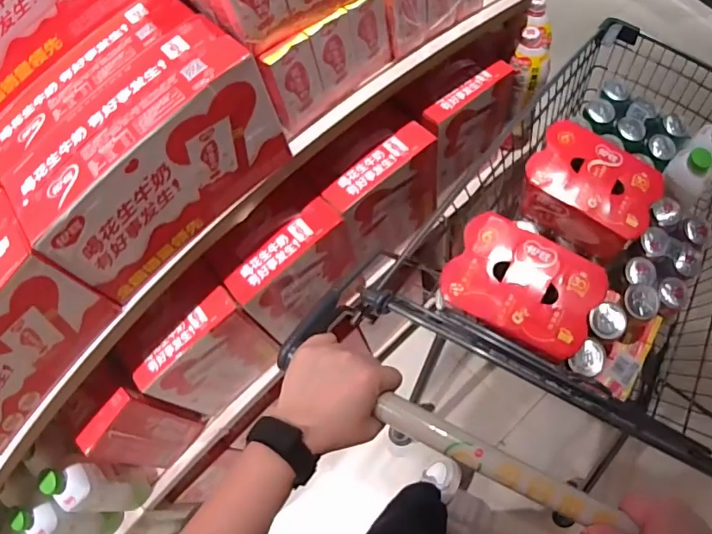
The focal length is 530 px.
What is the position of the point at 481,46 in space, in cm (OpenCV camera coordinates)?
(20.4, -39.4, 86.1)

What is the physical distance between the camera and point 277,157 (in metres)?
0.62

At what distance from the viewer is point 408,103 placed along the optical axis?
0.80 metres

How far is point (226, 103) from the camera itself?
19.74 inches

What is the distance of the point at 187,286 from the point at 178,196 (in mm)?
197

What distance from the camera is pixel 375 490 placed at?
4.443ft

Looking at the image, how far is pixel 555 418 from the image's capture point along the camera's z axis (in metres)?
1.37

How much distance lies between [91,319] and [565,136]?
0.70 metres

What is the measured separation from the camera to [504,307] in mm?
641

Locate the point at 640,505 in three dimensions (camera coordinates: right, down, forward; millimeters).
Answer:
(238, 197, 367)

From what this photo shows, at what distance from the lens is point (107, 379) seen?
0.70 meters

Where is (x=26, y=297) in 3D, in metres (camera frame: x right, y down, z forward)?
(-0.333, 0.014, 0.459)

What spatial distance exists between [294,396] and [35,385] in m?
0.36

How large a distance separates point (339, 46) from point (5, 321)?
0.46 m

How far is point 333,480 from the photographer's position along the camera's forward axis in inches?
54.11

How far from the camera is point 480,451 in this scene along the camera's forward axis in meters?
0.41

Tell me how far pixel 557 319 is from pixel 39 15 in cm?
72.8

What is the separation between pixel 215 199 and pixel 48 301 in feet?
0.71
